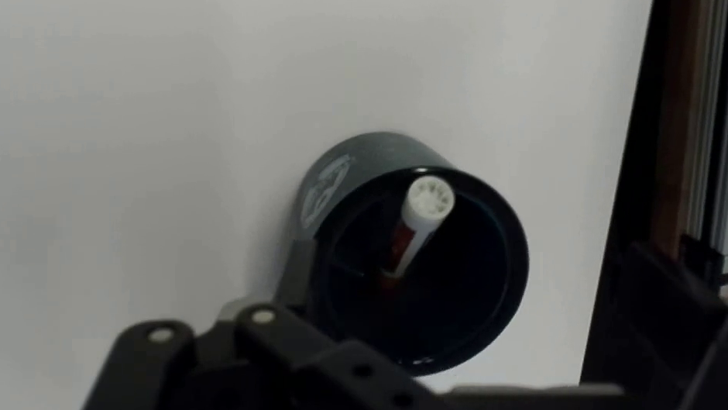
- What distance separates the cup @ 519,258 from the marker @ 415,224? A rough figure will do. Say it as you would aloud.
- Six centimetres.
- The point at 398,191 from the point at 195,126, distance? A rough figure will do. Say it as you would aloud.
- Twelve centimetres.
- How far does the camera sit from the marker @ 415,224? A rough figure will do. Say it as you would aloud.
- Twenty-four centimetres.
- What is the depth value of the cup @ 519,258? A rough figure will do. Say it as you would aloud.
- Twenty-seven centimetres.
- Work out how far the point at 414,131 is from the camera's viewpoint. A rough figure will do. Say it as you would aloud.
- Thirty-two centimetres.
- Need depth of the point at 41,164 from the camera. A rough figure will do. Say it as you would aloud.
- Twenty-nine centimetres.
